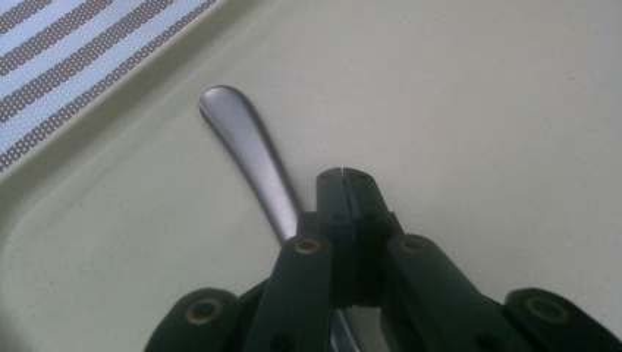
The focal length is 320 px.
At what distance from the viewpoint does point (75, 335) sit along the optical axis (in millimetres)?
103

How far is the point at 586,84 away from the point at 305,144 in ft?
0.39

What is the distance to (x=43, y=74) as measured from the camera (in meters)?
0.14

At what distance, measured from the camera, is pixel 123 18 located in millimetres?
148

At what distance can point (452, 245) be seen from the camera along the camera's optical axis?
11.1 cm

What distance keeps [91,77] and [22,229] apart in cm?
6.7

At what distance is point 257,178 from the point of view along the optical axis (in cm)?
11.6

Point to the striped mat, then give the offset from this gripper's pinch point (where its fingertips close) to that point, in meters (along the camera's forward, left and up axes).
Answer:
(66, 66), offset (0.026, 0.118, 0.056)

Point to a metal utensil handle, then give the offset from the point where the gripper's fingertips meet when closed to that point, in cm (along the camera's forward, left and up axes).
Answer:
(245, 150), offset (0.5, 3.4, 1.7)

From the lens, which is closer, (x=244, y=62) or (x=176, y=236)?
(x=176, y=236)

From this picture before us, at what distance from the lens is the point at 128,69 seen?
0.14 meters

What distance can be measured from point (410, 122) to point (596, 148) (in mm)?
72

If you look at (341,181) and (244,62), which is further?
(244,62)

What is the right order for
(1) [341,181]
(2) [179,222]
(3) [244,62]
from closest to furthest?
1. (1) [341,181]
2. (2) [179,222]
3. (3) [244,62]

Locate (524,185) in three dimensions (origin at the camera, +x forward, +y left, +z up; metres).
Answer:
(0.118, -0.079, -0.003)

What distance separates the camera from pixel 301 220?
0.268ft

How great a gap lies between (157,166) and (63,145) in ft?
0.11

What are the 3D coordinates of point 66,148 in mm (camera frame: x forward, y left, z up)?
(117, 91, 10)

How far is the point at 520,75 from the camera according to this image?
0.13 meters
